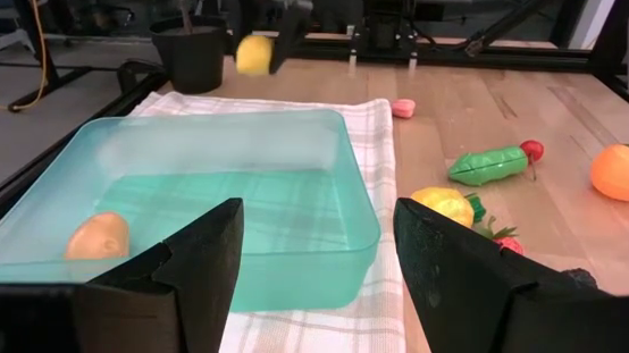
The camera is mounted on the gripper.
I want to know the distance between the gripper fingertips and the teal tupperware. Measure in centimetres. Close to 33 centimeters.
